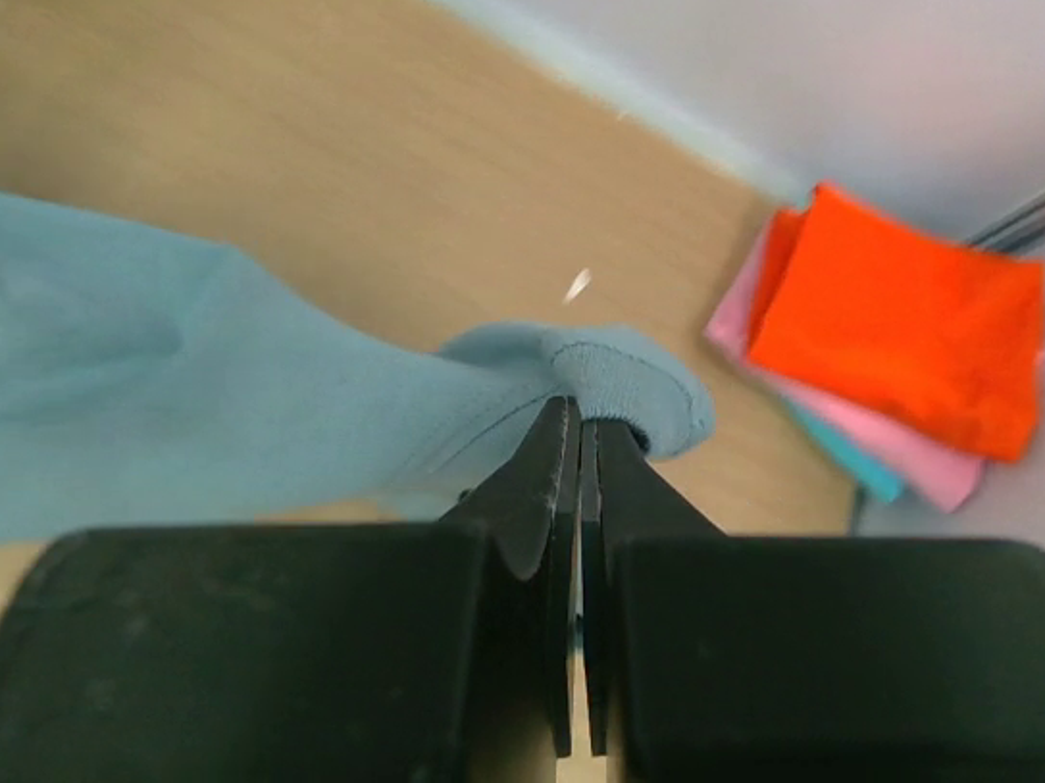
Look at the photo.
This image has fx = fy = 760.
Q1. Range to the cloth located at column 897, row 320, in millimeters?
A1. Roughly 584 mm

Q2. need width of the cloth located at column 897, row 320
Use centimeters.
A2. Roughly 21.4 cm

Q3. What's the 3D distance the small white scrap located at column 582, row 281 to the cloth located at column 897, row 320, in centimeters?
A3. Roughly 25.5 cm

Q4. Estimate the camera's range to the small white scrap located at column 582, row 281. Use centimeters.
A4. Roughly 64.1 cm

